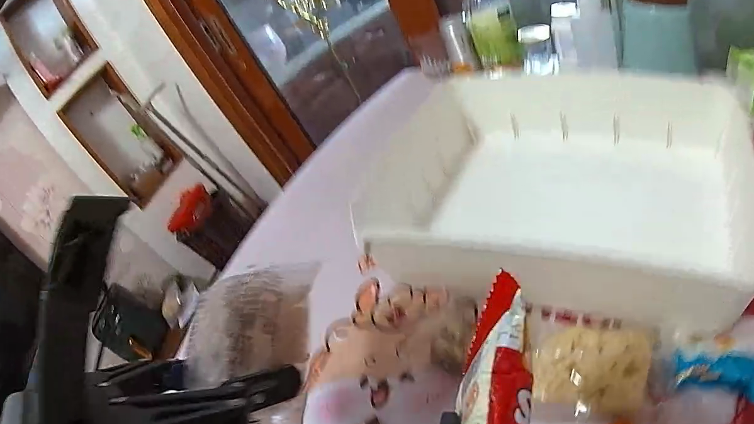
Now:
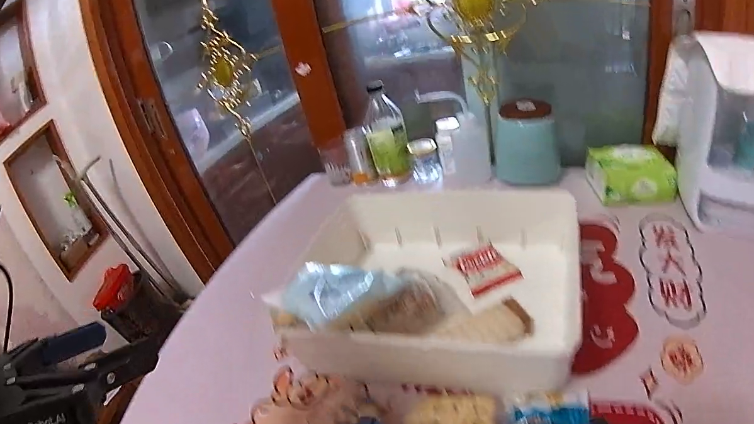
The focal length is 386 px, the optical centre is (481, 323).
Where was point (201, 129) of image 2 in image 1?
[276, 44]
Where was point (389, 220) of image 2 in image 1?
[503, 104]
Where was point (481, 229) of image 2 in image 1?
[618, 120]
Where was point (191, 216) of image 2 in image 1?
[271, 130]
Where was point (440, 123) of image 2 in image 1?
[556, 8]
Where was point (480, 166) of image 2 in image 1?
[605, 57]
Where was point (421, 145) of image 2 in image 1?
[533, 31]
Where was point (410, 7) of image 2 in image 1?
out of view
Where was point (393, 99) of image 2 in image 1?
out of view
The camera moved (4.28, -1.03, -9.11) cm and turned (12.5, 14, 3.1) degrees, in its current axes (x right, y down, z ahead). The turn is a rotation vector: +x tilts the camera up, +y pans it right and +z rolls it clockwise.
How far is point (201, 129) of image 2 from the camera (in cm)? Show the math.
In image 1: (276, 44)
Lens distortion: too large to triangulate
Estimated depth ~ 102.5 cm
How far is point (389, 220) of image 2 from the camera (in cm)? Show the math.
In image 1: (503, 104)
Lens distortion: too large to triangulate
Estimated depth ~ 51.9 cm
